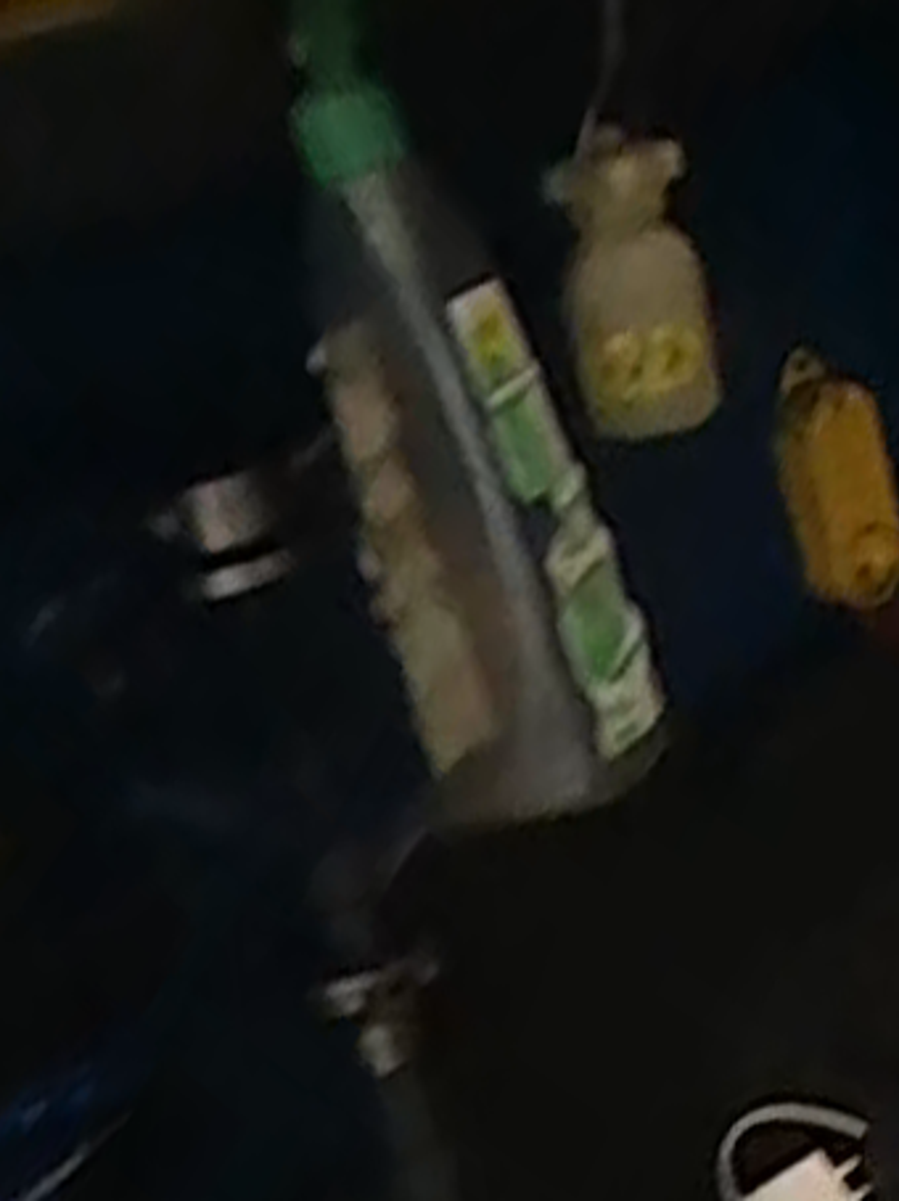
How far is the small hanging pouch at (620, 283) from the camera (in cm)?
59.5
